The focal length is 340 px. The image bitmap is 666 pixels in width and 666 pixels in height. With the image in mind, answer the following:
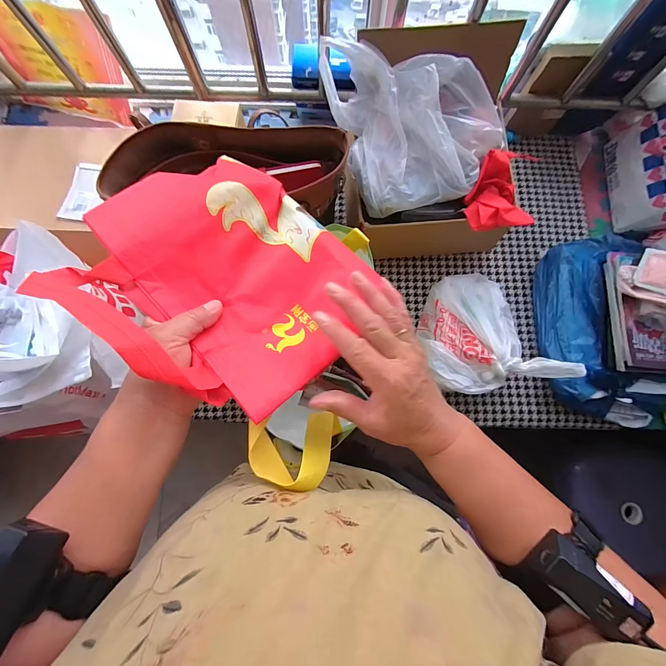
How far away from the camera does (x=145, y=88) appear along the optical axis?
67.5 centimetres

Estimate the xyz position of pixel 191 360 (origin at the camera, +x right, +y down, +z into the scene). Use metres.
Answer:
(-0.118, 0.022, 0.277)

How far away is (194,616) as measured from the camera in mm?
175

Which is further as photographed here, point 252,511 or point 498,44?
point 498,44

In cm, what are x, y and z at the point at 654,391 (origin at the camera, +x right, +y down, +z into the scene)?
(64.4, 11.7, 68.6)

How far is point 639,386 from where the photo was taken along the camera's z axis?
0.682 m

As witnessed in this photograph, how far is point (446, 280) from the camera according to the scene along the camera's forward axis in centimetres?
69.9

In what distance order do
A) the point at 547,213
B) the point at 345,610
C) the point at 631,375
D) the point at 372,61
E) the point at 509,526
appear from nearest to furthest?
the point at 345,610 < the point at 509,526 < the point at 372,61 < the point at 631,375 < the point at 547,213

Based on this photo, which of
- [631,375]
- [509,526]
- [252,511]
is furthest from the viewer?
[631,375]

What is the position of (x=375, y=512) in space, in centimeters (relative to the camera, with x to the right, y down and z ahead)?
(3.1, 13.0, 24.7)

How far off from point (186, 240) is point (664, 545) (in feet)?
3.790

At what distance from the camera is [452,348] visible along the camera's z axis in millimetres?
634

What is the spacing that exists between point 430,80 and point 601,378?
0.619 meters

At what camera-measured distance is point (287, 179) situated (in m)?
0.556

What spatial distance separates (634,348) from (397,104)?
61.0cm

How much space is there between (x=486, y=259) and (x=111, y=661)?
81.1cm

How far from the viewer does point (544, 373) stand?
0.590 metres

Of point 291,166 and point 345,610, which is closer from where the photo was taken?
point 345,610

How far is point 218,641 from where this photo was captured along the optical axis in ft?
0.539

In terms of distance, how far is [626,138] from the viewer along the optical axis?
2.460 ft

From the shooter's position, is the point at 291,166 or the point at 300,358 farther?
the point at 291,166

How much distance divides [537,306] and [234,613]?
2.480 feet

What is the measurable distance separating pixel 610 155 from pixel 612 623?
37.34 inches
